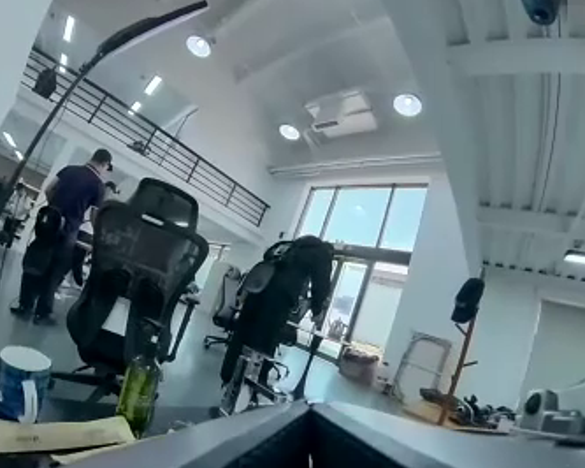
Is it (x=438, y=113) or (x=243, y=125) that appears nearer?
(x=438, y=113)

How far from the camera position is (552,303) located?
3014mm

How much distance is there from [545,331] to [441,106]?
396.2 cm

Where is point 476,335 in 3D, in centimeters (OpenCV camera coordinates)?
(293.1, 154.4, 345.9)

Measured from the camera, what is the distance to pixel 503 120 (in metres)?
1.598

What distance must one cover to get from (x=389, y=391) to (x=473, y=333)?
1702 mm

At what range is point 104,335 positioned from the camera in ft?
3.079

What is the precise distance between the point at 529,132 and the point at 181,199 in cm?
236.8

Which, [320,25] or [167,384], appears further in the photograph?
[320,25]

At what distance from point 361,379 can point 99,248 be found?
14.816 ft

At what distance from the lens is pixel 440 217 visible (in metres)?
4.633

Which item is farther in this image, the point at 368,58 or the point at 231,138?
the point at 231,138

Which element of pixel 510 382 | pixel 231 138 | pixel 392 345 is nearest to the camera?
pixel 510 382

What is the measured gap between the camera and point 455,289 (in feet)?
12.979

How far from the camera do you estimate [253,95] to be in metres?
6.450

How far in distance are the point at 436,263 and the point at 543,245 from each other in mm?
1912

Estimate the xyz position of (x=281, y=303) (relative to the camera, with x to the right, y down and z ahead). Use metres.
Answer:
(-0.073, 0.458, 1.711)

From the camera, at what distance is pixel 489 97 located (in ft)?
4.929

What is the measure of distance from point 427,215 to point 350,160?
2050 millimetres

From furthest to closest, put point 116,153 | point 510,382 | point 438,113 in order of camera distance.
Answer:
1. point 116,153
2. point 510,382
3. point 438,113

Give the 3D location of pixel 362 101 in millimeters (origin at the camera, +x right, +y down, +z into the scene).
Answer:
(1338, -2629, 4917)

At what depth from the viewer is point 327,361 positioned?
493.4 centimetres

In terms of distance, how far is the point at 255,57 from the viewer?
5.399 m
